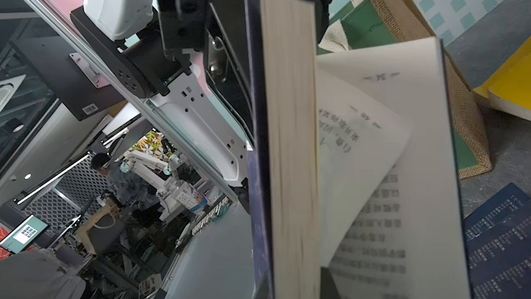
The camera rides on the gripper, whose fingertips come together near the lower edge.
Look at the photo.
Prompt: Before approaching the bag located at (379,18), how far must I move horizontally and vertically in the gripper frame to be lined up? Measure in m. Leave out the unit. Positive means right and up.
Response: (0.083, 0.054)

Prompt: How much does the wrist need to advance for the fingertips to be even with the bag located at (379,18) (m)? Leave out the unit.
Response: 0.255

